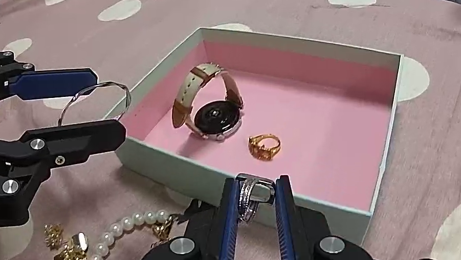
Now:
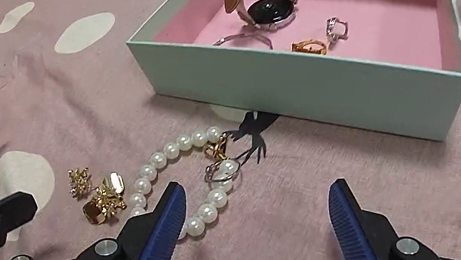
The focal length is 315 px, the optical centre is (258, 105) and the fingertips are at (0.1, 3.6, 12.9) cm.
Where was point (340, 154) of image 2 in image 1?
[261, 250]
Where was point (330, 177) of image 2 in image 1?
out of view
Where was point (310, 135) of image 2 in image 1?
[241, 229]
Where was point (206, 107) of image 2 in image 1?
[161, 188]
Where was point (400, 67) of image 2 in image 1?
[310, 200]
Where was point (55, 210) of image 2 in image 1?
[31, 255]
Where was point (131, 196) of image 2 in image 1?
[92, 255]
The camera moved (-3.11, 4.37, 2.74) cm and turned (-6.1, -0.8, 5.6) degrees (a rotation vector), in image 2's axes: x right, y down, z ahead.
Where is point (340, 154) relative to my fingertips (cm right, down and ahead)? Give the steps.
Match in image 1: (261, 250)
Lens distortion: noticeable, but triangulation still works here
With the camera's turn undone = (261, 250) rotated by (6.1, 0.8, -5.6) degrees = (277, 210)
Parallax in x = 277 - 340 = -63 px
Pixels from centre = 277 - 258 = 19 px
Depth = (focal length · move right - pixels from centre · move ahead) / parallax = (315 · (-3.11) - 19 · 2.74) / (-63) = (-979.65 - 52.06) / (-63) = -1031.71 / (-63) = 16.4 cm
Right of the camera ≈ 4.4 cm
Down from the camera ≈ 2.6 cm
From the fingertips = (right, down, depth) - fingertips = (4.4, 2.6, 16.4) - (0.1, 3.6, 12.9) = (4.3, -1.0, 3.5) cm
Between the fingers? no
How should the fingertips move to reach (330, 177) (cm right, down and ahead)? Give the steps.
Match in image 1: out of view, so can't triangulate
Depth by eye ≈ 15.2 cm
Right of the camera ≈ 3.6 cm
Down from the camera ≈ 3.6 cm
From the fingertips = (right, down, depth) - fingertips = (3.6, 3.6, 15.2) - (0.1, 3.6, 12.9) = (3.5, 0.0, 2.3) cm
Between the fingers? no
